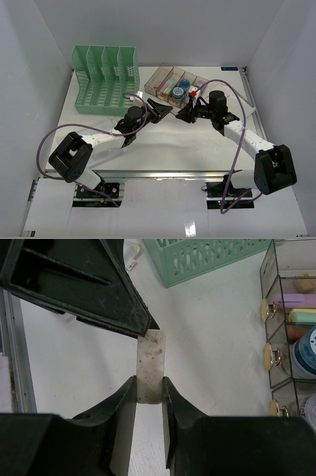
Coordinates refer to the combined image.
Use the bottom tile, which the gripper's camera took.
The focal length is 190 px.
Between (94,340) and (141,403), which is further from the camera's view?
(94,340)

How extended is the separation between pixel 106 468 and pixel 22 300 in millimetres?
498

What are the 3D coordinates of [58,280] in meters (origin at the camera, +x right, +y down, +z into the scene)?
(-0.060, -0.048, 0.115)

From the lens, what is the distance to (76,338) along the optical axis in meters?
0.375

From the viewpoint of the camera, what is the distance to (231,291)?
36.3 cm

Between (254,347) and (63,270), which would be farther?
(254,347)

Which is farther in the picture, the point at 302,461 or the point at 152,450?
the point at 152,450

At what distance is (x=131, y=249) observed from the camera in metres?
0.433

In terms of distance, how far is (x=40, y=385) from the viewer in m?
0.349

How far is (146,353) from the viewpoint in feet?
0.485

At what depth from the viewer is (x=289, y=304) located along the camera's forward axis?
30.4 centimetres

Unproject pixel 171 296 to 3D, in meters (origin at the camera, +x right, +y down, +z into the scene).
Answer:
(0.025, -0.125, 0.379)

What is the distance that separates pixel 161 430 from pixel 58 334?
0.277 meters

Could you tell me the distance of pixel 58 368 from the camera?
35.7 centimetres

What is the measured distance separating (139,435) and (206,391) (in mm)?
124

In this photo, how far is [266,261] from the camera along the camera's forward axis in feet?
1.104

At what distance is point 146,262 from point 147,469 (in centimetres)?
39.8

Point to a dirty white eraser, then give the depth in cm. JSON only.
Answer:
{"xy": [151, 365], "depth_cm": 14.7}
